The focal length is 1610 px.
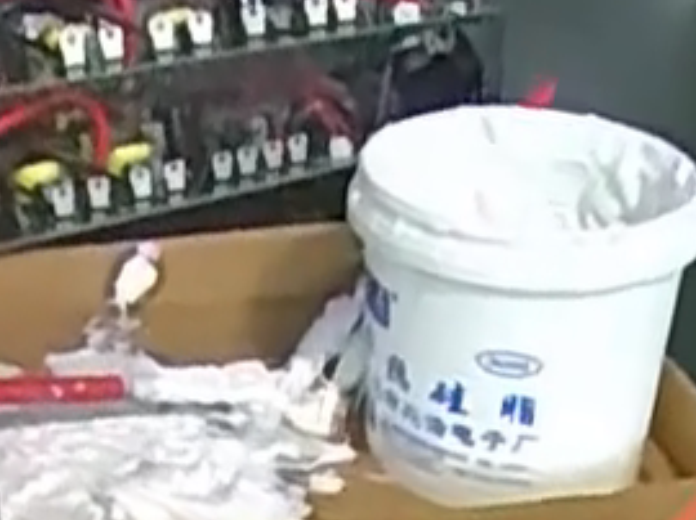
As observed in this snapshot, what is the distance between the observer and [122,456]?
617mm

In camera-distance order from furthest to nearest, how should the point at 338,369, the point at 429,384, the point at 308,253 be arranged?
the point at 308,253
the point at 338,369
the point at 429,384

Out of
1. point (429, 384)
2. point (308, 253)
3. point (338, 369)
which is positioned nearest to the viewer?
point (429, 384)

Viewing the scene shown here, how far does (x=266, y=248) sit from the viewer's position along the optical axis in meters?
0.743

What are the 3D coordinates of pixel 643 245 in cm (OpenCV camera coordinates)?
(9.7, -0.5, 54.5)

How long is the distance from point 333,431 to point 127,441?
8.4cm

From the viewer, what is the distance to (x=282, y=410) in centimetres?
64.5

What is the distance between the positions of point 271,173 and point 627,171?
0.651 ft

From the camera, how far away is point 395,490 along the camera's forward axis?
60.1 cm

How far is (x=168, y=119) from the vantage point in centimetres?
77.6

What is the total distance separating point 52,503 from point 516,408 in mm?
175

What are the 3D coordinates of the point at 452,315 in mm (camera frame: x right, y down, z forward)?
(37, 20, 580)

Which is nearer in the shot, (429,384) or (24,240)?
(429,384)

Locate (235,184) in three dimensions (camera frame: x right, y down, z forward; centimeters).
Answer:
(-5.3, -3.6, 76.5)

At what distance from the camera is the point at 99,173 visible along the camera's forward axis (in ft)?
2.416

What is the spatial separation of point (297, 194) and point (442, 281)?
0.748 ft

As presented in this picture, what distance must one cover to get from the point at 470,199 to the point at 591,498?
135mm

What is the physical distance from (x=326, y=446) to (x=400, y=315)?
7.8 centimetres

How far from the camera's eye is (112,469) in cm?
61.3

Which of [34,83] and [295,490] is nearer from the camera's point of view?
[295,490]

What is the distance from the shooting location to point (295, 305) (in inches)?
29.95

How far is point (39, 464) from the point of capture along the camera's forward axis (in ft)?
2.038

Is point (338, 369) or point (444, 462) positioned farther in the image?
point (338, 369)
